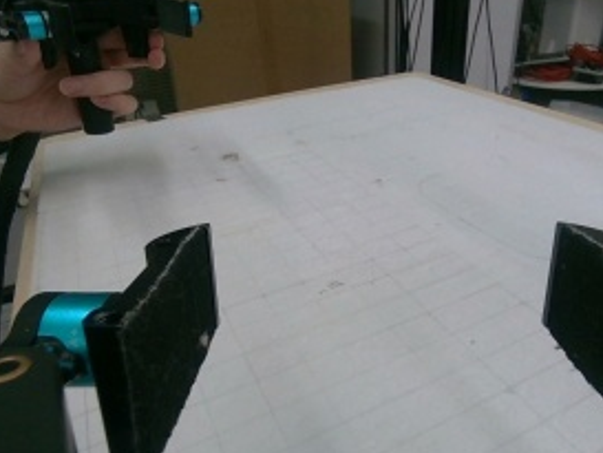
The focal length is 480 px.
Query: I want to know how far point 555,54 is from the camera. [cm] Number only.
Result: 275.7
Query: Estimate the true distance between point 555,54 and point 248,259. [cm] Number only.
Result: 307.3
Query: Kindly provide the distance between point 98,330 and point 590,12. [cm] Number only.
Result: 333.1
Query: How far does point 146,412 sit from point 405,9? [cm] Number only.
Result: 154.8
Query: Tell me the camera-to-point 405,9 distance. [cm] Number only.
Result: 142.3
